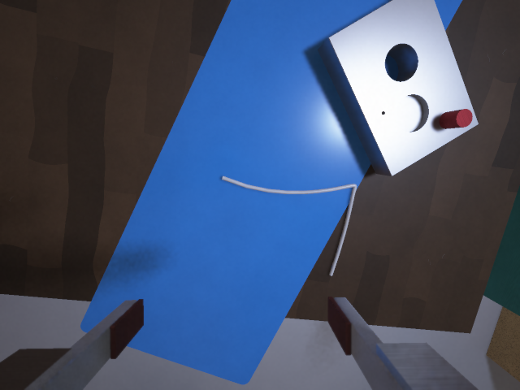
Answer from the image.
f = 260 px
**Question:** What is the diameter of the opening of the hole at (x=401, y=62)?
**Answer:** roughly 3.9cm

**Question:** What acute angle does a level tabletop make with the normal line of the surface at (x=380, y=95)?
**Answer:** roughly 90 degrees

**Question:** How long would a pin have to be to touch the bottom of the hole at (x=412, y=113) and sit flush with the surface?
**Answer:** roughly 0.9cm

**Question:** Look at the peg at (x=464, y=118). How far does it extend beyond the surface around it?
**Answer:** roughly 2.3cm

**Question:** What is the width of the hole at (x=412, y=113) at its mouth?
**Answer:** roughly 4.1cm

